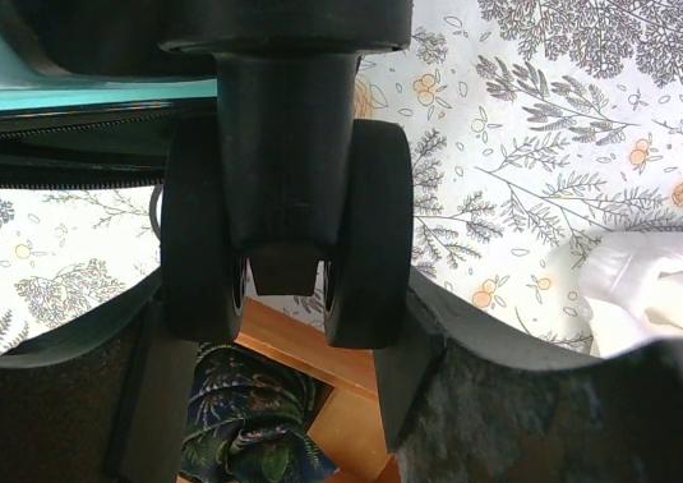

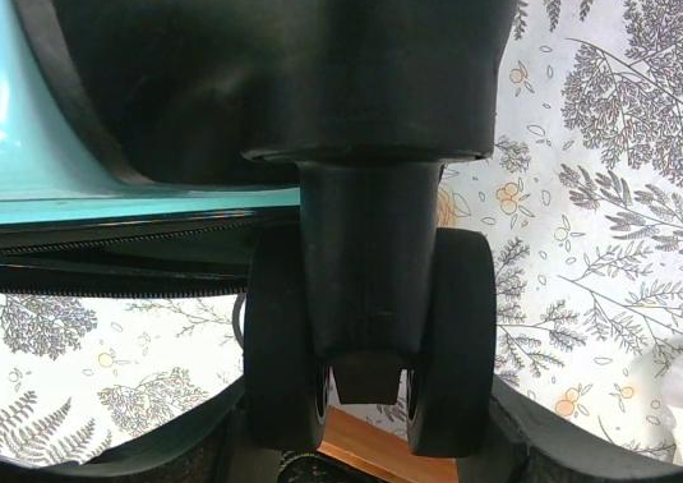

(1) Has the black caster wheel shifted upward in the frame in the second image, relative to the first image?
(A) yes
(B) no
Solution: (B) no
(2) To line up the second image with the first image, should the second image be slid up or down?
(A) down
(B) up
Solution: (B) up
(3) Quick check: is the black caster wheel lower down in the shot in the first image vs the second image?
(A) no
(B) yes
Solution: (A) no
